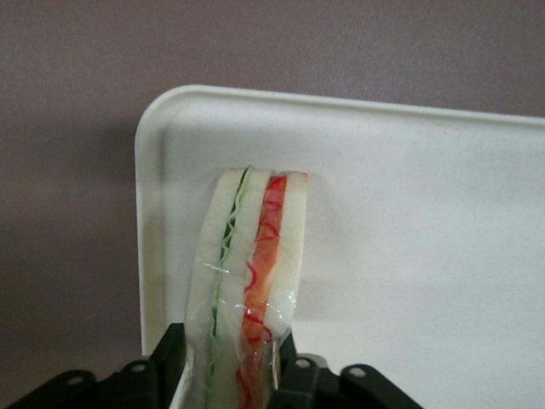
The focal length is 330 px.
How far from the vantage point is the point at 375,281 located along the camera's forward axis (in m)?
0.21

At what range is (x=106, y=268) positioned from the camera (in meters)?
0.21

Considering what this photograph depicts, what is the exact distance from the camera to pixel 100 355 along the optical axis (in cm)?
23.0

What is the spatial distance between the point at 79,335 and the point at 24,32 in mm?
188

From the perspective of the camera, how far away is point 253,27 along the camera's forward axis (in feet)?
0.57

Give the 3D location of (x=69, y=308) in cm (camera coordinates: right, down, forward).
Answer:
(-13.8, 6.7, 22.1)

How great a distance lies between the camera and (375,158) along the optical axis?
0.19 meters

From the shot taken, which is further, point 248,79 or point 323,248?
point 323,248

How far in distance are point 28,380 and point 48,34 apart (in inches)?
9.13

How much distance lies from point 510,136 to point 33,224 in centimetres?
28.8

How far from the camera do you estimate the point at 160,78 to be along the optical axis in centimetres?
18.0

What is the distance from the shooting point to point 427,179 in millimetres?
190

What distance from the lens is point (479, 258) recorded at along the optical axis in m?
0.20

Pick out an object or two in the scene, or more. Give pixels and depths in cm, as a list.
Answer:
- cream tray [410,221]: 19.7 cm
- sandwich [252,255]: 13.7 cm

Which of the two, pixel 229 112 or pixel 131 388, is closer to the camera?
pixel 131 388

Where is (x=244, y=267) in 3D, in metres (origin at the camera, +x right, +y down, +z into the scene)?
(-0.012, 0.024, 0.135)

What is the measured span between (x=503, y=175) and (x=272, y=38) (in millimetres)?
152
